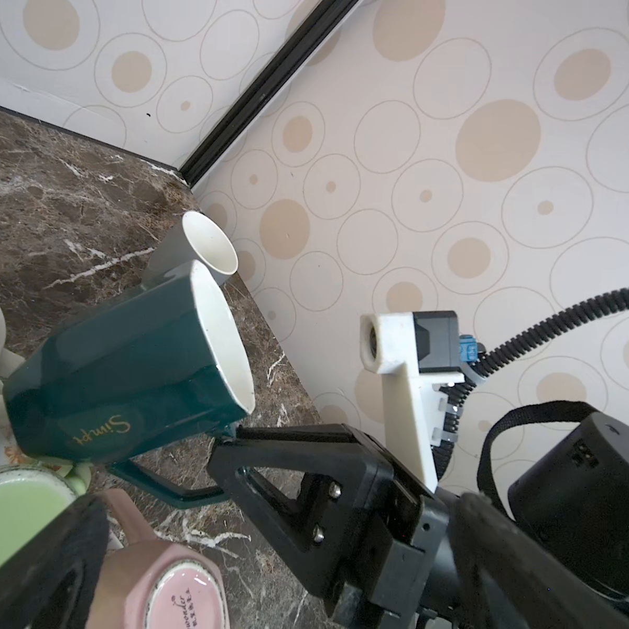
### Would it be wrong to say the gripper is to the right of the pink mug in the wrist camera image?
No

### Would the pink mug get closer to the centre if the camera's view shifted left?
Yes

